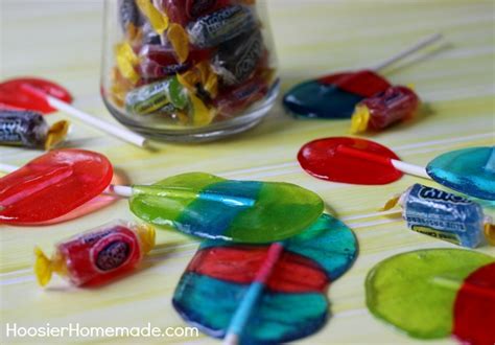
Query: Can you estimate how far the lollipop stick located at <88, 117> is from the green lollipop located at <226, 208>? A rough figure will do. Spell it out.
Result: five inches
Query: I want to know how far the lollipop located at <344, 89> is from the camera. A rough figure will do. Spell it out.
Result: twenty-two inches
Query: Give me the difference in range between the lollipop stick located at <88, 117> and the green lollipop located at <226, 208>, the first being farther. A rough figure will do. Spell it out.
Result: four inches
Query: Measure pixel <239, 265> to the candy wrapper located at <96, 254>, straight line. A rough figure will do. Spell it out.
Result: two inches
